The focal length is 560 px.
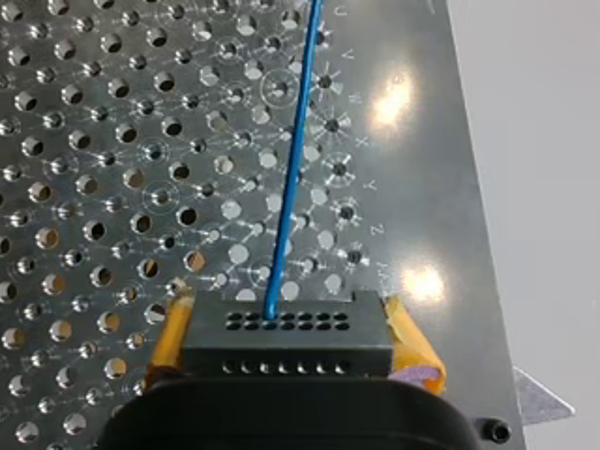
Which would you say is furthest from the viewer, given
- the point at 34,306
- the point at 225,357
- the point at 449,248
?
the point at 449,248

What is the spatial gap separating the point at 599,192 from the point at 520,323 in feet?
0.241

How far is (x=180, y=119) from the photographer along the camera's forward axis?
249mm

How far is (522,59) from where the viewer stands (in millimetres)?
274

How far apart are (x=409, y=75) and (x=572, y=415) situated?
0.587 feet

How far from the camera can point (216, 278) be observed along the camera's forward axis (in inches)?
9.67

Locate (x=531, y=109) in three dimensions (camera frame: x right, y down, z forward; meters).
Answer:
(0.109, -0.054, 0.274)

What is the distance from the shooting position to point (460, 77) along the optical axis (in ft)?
0.866

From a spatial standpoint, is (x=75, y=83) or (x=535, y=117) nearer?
(x=75, y=83)

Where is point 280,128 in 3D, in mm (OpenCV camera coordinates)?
(-9, -43, 253)

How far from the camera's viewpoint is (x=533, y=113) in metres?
0.274

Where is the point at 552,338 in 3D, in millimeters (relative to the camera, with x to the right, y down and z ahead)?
(120, 54, 275)

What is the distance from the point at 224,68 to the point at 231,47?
0.42 inches

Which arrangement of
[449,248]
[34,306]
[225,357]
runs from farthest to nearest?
[449,248] > [34,306] > [225,357]

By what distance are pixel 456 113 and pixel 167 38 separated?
134 mm

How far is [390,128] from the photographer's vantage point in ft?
0.849

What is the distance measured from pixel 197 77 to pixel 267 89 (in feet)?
0.102

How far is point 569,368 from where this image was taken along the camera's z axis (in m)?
0.276

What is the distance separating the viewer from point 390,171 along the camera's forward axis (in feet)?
0.844

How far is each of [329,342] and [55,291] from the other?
17.3cm

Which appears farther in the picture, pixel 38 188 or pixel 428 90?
pixel 428 90

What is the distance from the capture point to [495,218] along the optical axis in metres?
0.271

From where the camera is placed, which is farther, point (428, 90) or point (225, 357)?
point (428, 90)
